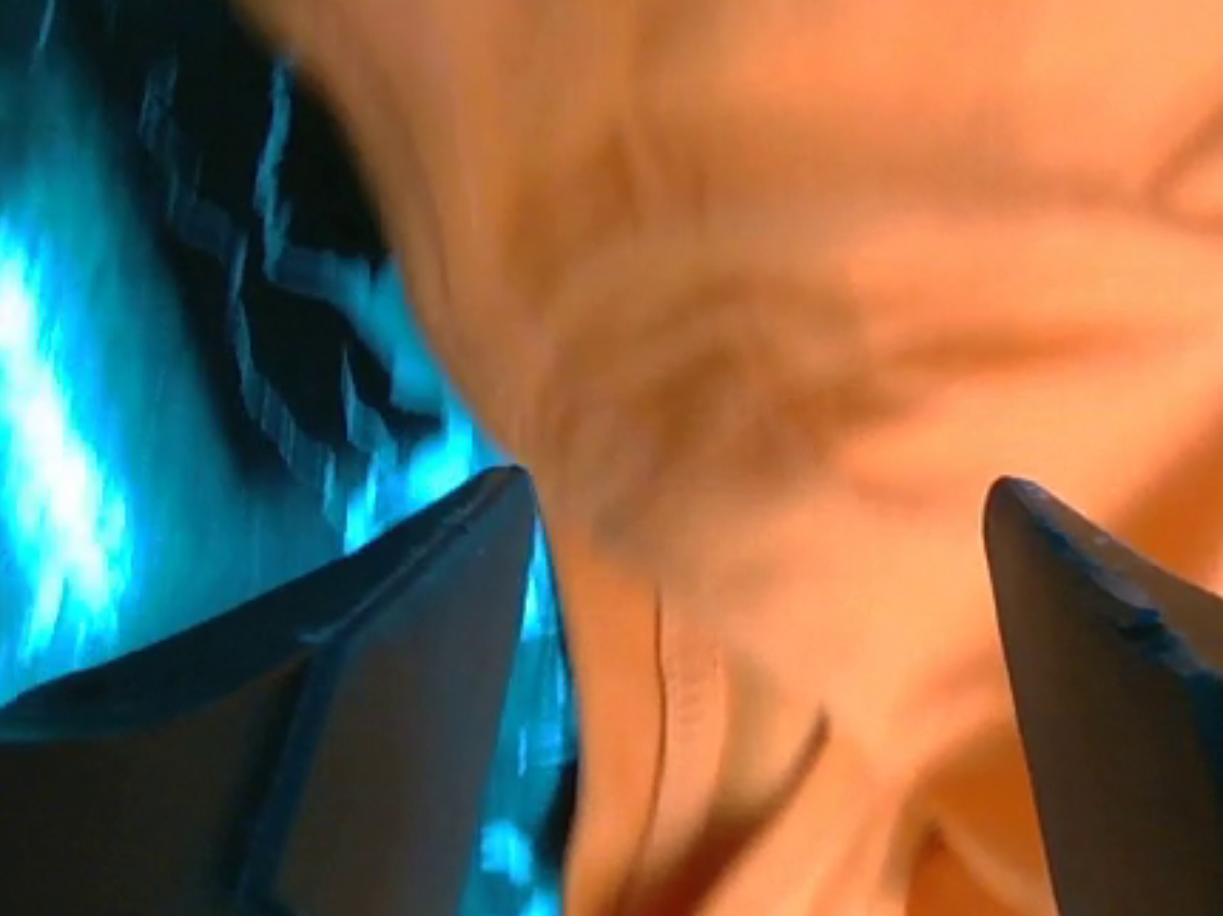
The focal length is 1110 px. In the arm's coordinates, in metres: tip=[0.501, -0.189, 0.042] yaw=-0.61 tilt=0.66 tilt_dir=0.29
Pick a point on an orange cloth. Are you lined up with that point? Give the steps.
Orange cloth: pixel (1213, 186)
Spot straight below the gripper: (700, 445)
Error right in the picture: about 0.099 m
Error up in the picture: about 0.030 m
Picture right, in the arm's axes = (cos(yaw), sin(yaw)) = (cos(-0.61), sin(-0.61)) = (0.820, -0.573)
Picture up, in the arm's axes = (-sin(yaw), cos(yaw)) = (0.573, 0.820)
Move = error right * picture right + error up * picture up = 0.099 * (0.820, -0.573) + 0.030 * (0.573, 0.820) = (0.098, -0.032) m
New position = tip + move = (0.501, -0.189) + (0.098, -0.032) = (0.599, -0.221) m
Distance to move = sqrt(0.098^2 + (-0.032)^2) = 0.103 m
Lined up (within 0.02 m)? 0.103 >= 0.02, so no
